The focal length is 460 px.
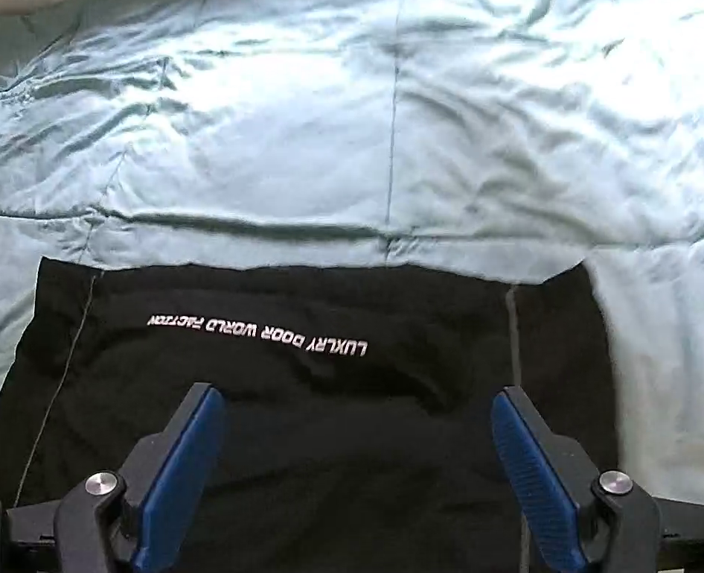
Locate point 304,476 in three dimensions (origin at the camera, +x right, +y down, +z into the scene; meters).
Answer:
(-0.033, 0.130, 0.294)

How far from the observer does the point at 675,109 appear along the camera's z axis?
1.419 ft

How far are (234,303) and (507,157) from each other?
34.5 cm

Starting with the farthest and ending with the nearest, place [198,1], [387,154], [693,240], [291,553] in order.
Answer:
[198,1], [387,154], [693,240], [291,553]

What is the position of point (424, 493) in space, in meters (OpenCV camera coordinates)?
(0.049, 0.140, 0.287)

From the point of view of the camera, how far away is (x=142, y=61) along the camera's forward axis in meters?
0.70

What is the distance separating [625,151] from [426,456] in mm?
413

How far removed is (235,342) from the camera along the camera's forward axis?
0.34 m

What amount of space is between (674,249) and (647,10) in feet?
1.43

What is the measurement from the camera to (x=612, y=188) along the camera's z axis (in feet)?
1.45

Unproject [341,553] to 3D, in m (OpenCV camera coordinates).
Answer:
(-0.007, 0.178, 0.269)

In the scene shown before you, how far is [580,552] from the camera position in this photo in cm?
6.5

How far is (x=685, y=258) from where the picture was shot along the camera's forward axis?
373 millimetres

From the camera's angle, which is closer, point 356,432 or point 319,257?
point 356,432

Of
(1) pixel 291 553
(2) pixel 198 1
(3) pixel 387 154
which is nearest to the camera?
(1) pixel 291 553

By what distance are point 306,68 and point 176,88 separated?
0.22 m

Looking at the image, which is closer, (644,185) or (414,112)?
(644,185)

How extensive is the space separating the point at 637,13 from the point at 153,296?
775 millimetres

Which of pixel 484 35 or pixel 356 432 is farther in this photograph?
pixel 484 35

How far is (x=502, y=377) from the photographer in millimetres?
325

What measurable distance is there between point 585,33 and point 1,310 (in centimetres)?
95.2

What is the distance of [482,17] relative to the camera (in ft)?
2.00

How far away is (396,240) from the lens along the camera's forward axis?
479 millimetres
